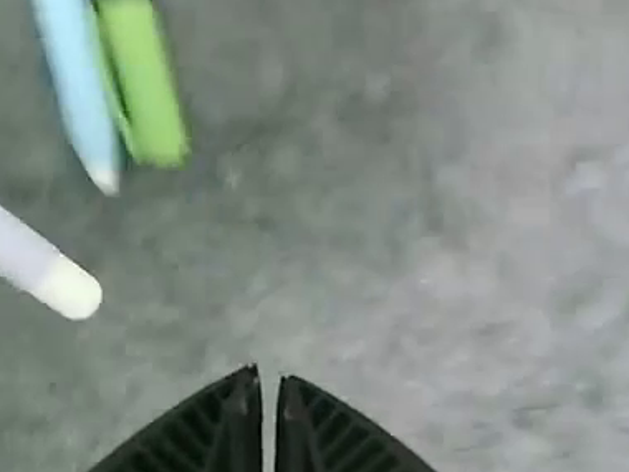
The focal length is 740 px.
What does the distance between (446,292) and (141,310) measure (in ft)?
0.301

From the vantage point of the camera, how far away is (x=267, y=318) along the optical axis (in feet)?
0.679

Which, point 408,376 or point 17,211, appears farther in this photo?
point 408,376

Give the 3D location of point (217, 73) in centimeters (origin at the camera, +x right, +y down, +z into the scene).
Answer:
(-2.5, -4.2, 19.7)

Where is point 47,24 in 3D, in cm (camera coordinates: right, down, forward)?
(-6.1, -4.8, 17.5)

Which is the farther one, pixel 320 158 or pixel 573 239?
pixel 573 239

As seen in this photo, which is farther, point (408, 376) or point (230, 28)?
point (408, 376)

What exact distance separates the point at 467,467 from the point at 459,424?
0.050 ft

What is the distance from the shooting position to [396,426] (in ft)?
0.740

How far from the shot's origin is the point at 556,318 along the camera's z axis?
0.799 feet

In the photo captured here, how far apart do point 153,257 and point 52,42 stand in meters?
0.056

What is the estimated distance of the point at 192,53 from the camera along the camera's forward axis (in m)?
0.194

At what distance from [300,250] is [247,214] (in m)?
0.018

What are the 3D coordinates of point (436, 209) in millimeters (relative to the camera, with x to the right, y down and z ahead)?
(37, -8, 224)

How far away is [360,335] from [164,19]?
10.1 cm

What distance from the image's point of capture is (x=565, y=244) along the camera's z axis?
0.796 ft

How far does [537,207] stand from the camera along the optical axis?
237 millimetres

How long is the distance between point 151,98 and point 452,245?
10.0 centimetres

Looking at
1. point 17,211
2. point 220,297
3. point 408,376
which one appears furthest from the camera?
point 408,376

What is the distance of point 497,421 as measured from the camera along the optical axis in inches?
9.40

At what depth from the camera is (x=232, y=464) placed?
116 mm

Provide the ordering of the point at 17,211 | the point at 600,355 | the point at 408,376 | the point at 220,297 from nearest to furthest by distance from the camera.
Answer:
the point at 17,211 < the point at 220,297 < the point at 408,376 < the point at 600,355

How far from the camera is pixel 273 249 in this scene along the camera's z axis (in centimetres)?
20.6
